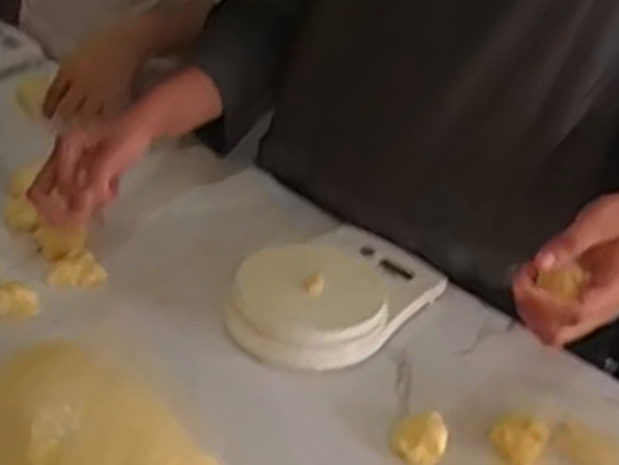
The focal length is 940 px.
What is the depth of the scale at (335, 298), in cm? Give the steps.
Edges: (230, 336), (445, 278)
Real size ≈ 19.4 cm
Size in the image = sqrt((445 - 230)^2 + (336 - 278)^2) = 223 px
Depth = focal length * real size / size in the image = 940 * 19.4 / 223 = 81.8 cm
